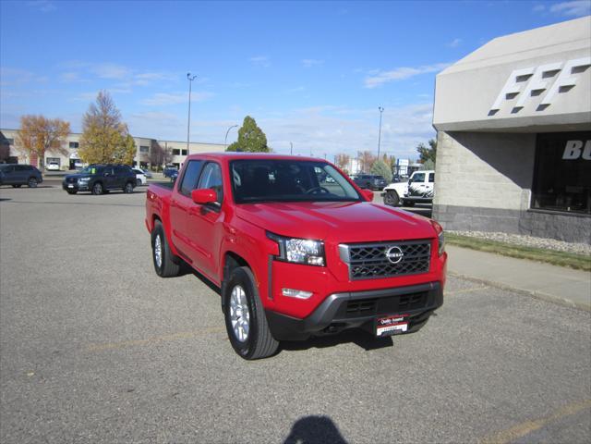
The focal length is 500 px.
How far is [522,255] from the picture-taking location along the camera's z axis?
32.1 ft

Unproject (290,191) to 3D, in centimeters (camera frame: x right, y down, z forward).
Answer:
(-5, -32, 522)

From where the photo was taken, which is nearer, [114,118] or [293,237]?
[293,237]

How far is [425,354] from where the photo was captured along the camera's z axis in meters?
4.68

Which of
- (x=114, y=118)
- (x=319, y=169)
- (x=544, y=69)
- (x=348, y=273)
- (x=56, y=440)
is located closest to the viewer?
(x=56, y=440)

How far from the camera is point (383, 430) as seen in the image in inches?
130

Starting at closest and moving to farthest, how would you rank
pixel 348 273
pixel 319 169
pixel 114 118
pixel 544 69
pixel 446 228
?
pixel 348 273
pixel 319 169
pixel 544 69
pixel 446 228
pixel 114 118

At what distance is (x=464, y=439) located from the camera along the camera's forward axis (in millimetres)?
3225

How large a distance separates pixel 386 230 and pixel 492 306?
3234 mm

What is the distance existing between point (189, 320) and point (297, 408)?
7.55 ft

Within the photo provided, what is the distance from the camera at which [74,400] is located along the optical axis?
3615 millimetres

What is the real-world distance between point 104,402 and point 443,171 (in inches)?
471

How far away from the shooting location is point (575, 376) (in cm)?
429

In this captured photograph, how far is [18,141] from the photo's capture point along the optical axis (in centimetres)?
7819

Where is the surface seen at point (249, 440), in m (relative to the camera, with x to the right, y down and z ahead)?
(-0.29, 1.38, 3.15)

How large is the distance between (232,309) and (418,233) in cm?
182

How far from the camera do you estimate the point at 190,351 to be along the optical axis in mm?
4609

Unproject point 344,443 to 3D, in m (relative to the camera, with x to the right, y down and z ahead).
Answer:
(0.31, 1.40, 3.15)

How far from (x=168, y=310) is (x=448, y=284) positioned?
4237 millimetres

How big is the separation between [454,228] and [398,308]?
10860 millimetres

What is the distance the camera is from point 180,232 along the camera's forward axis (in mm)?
6316

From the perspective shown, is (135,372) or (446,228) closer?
(135,372)
